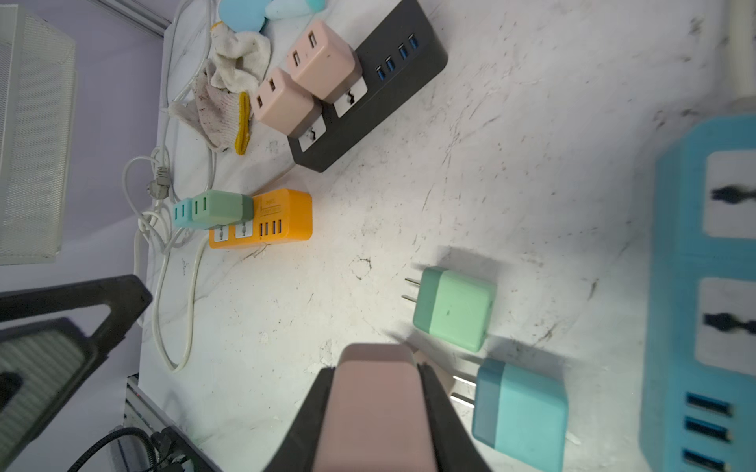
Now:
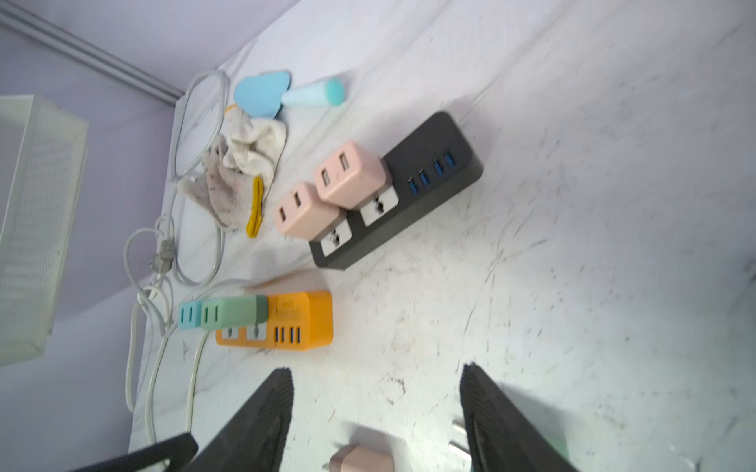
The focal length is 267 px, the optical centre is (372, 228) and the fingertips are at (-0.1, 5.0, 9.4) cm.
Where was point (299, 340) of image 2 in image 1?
[280, 230]
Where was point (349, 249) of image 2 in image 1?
[324, 143]
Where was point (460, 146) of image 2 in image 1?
[425, 30]
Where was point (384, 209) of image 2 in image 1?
[355, 99]
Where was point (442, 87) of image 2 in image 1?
out of view
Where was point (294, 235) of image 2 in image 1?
[272, 125]
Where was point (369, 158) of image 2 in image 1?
[338, 41]
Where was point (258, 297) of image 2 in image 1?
[244, 196]
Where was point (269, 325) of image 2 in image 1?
[254, 223]
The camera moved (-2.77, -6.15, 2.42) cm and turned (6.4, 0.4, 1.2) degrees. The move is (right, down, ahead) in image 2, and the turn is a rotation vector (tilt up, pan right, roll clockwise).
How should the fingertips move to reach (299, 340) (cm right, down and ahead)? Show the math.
Same point in image 1: (280, 230)
Lens distortion: small, but non-square pixels can throw off triangulation
Depth by eye: about 24.6 cm
Right of the camera: about -6.7 cm
Down from the camera: about 9.7 cm
Offset = (right, down, depth) - fingertips = (-6.7, 9.7, 24.6) - (-0.1, 5.0, 9.4) = (-6.6, 4.7, 15.2) cm
Would closing now pinch that exact spot? no
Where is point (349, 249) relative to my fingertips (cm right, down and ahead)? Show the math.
Same point in image 1: (324, 143)
Lens distortion: small, but non-square pixels can throw off triangulation
Depth by eye: about 22.5 cm
Right of the camera = (x - centre x) * depth / focal length = (349 - 372) * 22.5 / 267 = -1.9 cm
Down from the camera = (y - centre y) * depth / focal length = (249 - 228) * 22.5 / 267 = 1.8 cm
Offset = (right, down, depth) - fingertips = (-1.9, 1.8, 22.5) - (-0.1, 5.0, 9.4) = (-1.8, -3.2, 13.1) cm
Would closing now pinch that exact spot? no
